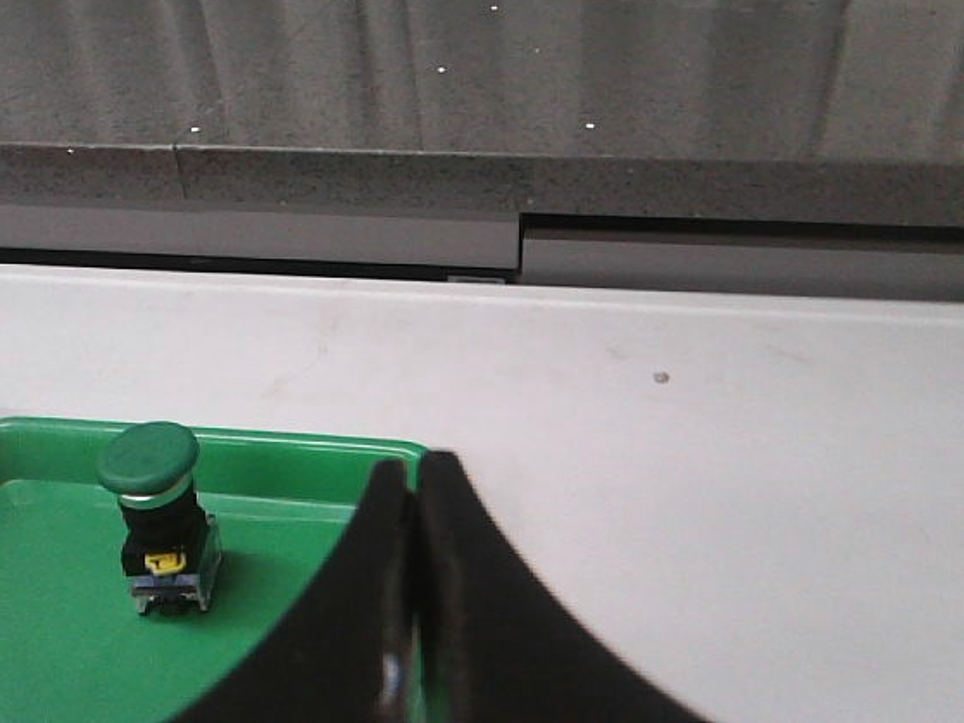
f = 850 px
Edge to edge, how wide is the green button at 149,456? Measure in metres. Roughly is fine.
0.04 metres
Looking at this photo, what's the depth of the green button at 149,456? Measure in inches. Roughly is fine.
13 inches
